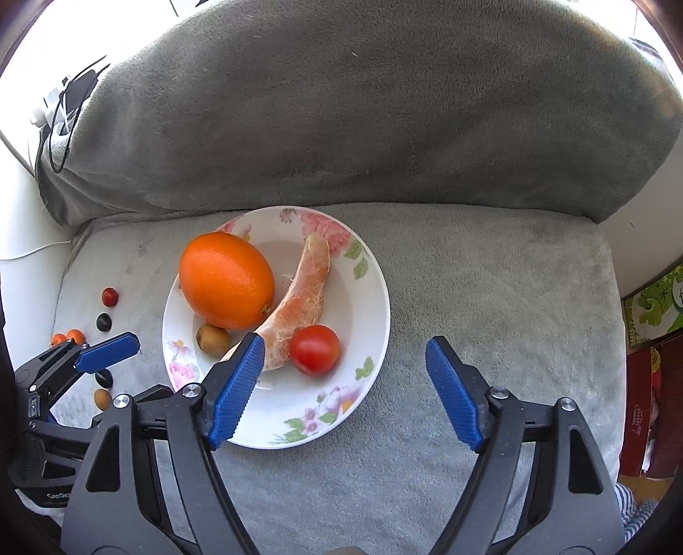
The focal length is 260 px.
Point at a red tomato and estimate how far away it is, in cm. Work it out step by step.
Pixel: (314, 347)
Opposite edges: (290, 350), (340, 350)
Size in pixels = 340 - 290 = 50 px
Physical size: about 3.1 cm
Distance = focal length * physical size / size in pixels = 260 * 3.1 / 50 = 16.1 cm
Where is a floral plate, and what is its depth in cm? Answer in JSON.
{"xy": [290, 409], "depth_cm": 15.2}
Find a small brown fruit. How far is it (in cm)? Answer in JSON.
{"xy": [212, 340], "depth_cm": 16.9}
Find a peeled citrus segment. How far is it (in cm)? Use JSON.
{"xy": [299, 309], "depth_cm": 16.7}
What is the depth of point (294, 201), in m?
0.235
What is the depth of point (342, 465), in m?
0.144
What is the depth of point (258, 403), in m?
0.160
